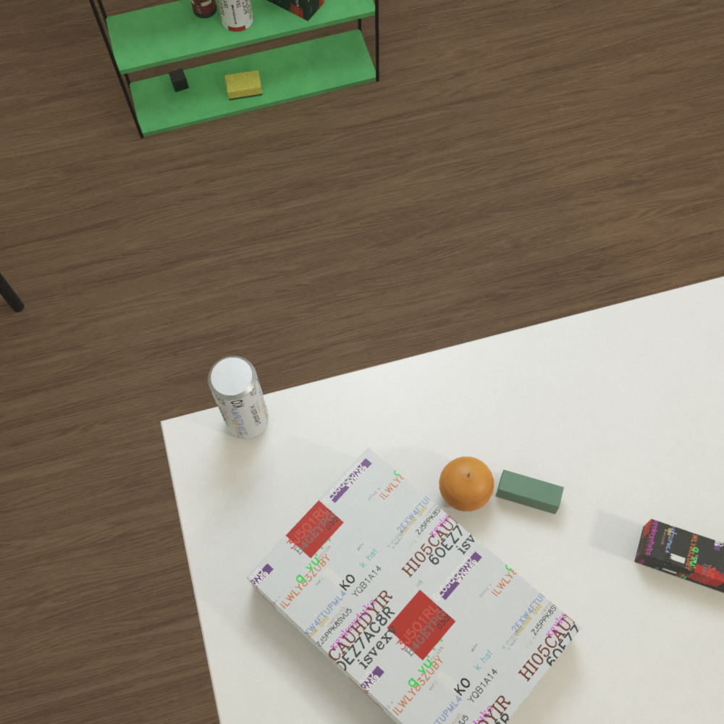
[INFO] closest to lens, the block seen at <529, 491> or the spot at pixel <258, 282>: the block seen at <529, 491>
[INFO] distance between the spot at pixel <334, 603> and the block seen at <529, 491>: 25.6cm
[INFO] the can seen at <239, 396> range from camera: 103.9cm
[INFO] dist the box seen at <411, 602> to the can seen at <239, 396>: 28.8cm
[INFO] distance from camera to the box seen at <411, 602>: 102.1cm
